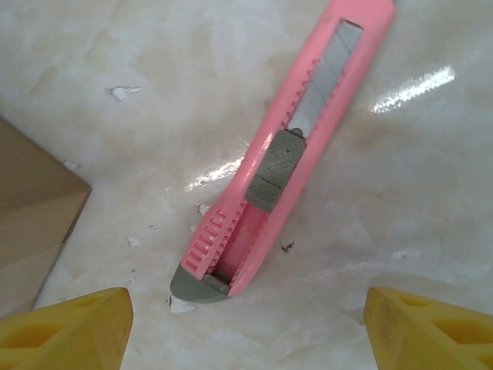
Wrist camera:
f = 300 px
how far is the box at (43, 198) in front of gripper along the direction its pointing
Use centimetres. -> It's 5.4 centimetres.
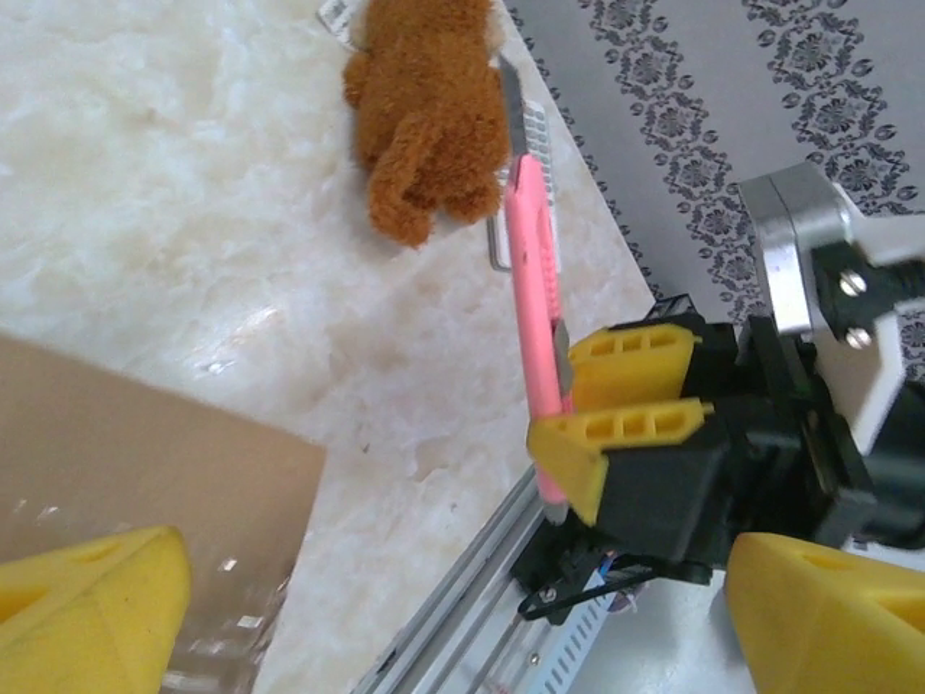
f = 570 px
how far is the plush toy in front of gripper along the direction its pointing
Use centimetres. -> It's 34.5 centimetres.
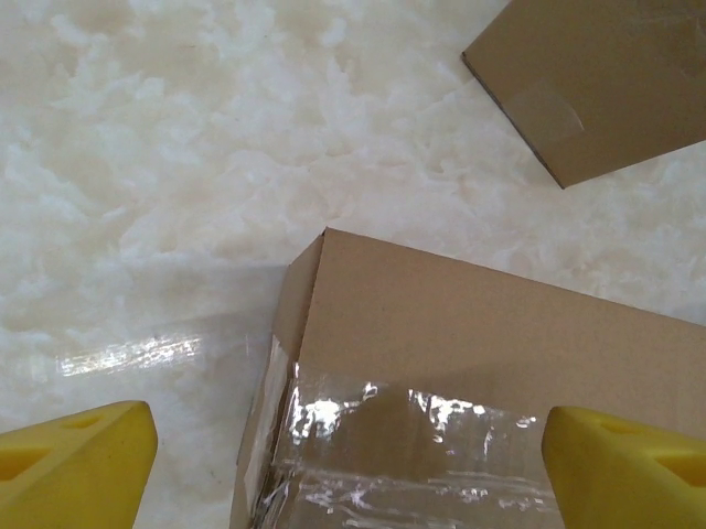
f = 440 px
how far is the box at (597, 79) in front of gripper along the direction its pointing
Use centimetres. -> It's 21.3 centimetres.
